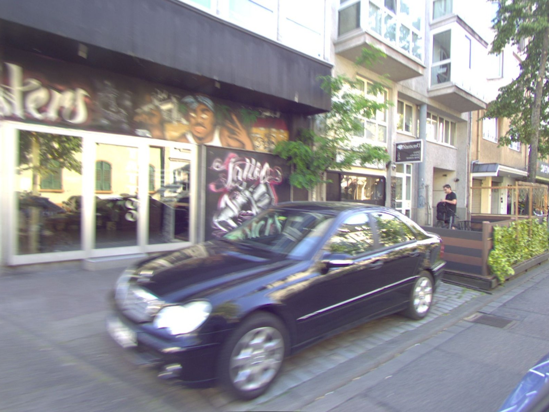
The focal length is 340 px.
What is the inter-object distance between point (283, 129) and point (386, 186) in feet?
18.4

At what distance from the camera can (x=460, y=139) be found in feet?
59.5

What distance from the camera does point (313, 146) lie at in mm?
9616

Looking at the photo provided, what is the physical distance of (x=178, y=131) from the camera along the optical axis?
7171mm

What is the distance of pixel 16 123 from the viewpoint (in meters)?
5.31

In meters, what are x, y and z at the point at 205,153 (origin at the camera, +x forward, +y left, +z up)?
(7.43, 1.52, 1.11)

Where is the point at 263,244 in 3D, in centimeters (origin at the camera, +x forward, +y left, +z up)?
(450, 15, -48)

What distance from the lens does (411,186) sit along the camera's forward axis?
599 inches

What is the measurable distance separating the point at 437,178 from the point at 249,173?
14469mm

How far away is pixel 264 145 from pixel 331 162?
207 centimetres

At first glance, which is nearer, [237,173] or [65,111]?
[65,111]

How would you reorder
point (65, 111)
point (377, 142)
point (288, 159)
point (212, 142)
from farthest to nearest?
1. point (377, 142)
2. point (288, 159)
3. point (212, 142)
4. point (65, 111)

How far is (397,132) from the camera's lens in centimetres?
1399

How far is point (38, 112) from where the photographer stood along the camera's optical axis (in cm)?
550

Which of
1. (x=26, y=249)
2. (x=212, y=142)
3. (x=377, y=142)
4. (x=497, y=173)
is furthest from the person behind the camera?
(x=497, y=173)

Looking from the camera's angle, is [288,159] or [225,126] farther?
[288,159]

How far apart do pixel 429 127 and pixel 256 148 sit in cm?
1133

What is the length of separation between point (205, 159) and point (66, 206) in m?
6.57

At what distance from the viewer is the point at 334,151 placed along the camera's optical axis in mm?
9557

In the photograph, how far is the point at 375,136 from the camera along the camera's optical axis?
1244 centimetres

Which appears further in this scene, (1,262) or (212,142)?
(212,142)

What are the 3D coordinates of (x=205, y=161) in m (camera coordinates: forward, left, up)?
(7.45, 1.53, 0.93)

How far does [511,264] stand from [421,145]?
898cm
